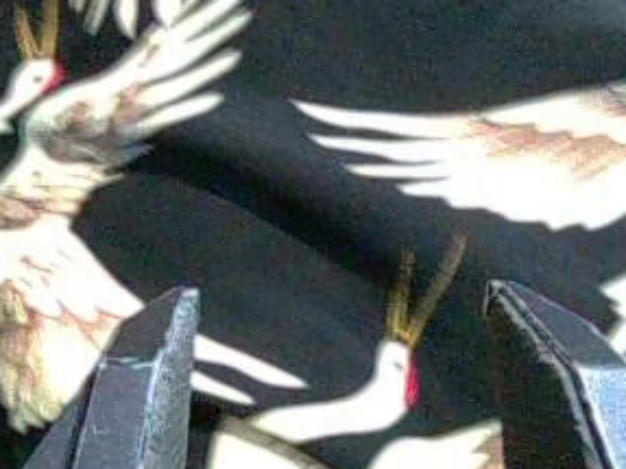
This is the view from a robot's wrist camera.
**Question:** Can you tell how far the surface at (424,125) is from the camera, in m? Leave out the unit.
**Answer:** 0.241

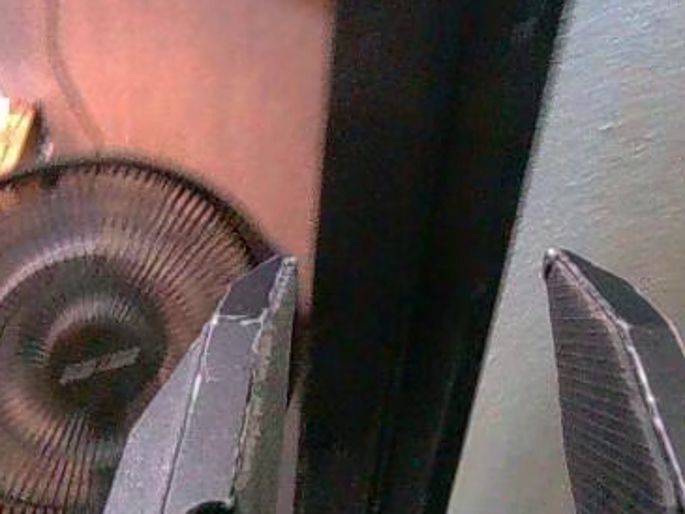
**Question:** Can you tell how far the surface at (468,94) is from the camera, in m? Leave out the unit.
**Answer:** 0.345

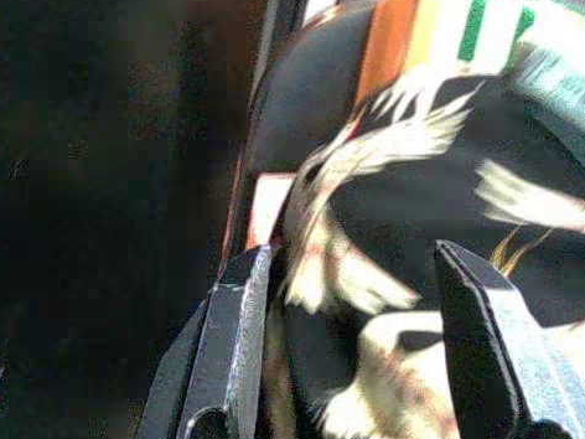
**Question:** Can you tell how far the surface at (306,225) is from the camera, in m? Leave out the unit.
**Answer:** 0.274

